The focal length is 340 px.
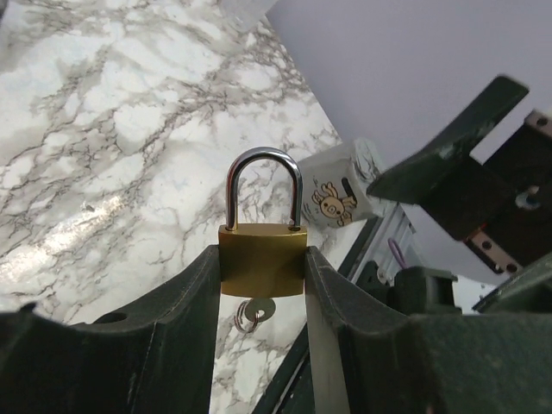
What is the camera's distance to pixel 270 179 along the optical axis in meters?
0.51

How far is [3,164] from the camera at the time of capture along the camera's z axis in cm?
28.4

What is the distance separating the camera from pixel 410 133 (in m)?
0.65

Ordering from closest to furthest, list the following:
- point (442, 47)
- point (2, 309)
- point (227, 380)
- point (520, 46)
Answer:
1. point (2, 309)
2. point (227, 380)
3. point (520, 46)
4. point (442, 47)

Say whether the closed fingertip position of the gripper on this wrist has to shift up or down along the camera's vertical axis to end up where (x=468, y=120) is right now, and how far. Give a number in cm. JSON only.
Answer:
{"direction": "up", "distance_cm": 7.7}

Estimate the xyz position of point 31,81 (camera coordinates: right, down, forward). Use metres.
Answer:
(-0.236, -0.124, 0.319)

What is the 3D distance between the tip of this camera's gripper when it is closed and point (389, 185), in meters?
0.10

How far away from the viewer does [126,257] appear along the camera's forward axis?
0.33 m

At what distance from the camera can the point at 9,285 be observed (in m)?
0.26

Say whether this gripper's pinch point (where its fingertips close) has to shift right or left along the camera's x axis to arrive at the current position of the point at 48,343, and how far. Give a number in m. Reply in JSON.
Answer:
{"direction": "left", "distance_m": 0.021}

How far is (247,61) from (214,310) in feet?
1.72

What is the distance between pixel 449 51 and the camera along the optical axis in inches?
22.01

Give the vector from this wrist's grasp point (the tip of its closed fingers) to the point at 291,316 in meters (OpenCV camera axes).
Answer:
(0.025, 0.123, 0.304)

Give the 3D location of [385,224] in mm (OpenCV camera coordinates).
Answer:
(221, 28, 700)

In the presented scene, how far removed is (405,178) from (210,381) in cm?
15.8

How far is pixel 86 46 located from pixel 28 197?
0.622 feet

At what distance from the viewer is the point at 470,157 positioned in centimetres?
23.3

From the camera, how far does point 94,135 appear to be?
0.34 metres

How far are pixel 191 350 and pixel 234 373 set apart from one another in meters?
0.31

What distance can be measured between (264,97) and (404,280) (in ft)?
1.19

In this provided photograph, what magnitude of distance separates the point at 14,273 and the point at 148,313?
0.856 feet

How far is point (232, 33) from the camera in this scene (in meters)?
0.56

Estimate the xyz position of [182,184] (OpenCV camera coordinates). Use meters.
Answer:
(-0.113, -0.032, 0.399)

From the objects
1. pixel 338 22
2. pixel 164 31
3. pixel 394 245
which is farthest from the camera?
pixel 394 245

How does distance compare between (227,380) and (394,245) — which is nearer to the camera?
(227,380)

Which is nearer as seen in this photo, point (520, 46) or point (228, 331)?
point (228, 331)
